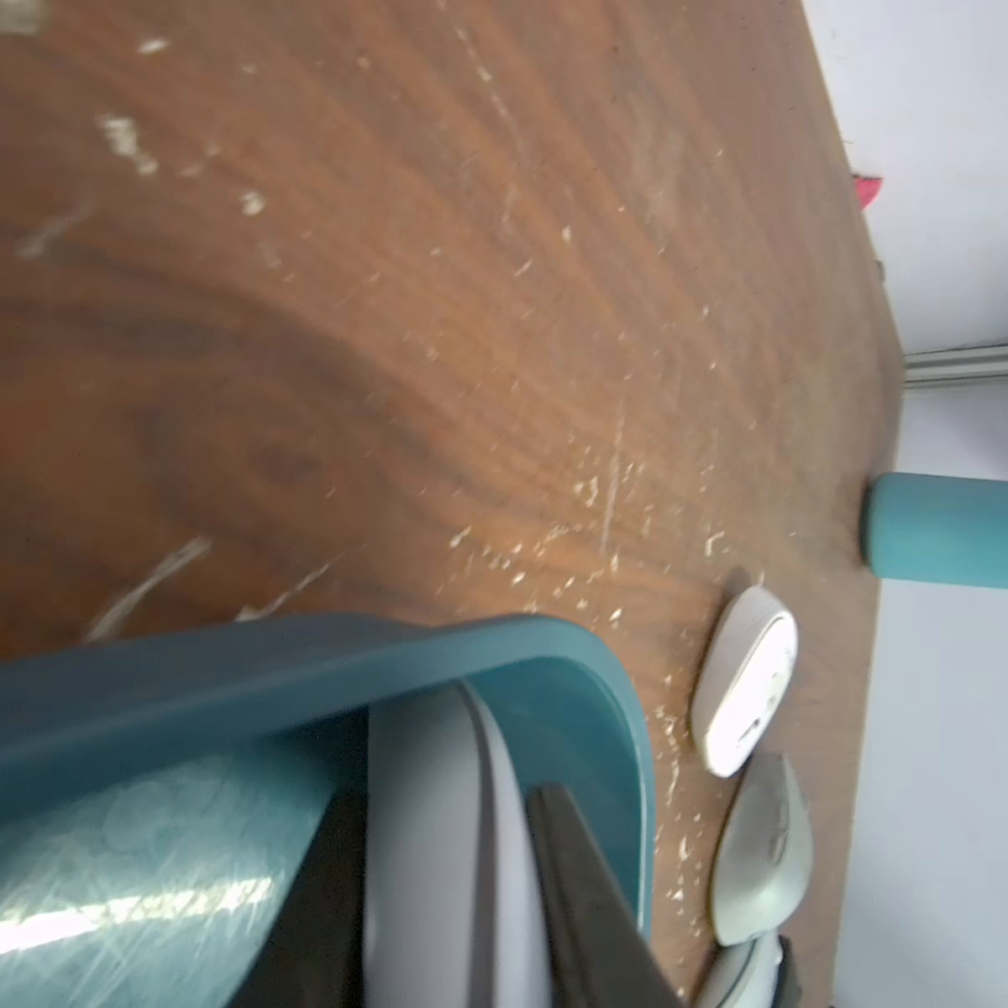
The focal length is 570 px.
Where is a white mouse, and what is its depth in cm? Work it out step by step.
Pixel: (768, 848)
Endpoints: (719, 843), (812, 862)
Apparent size = √((812 − 719)² + (862 − 843)²) = 95 px
True size ≈ 5.3 cm
Distance = focal length × true size / apparent size = 570 × 5.3 / 95 = 31.8 cm
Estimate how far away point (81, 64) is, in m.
0.10
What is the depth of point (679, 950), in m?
0.30
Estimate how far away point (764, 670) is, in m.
0.28
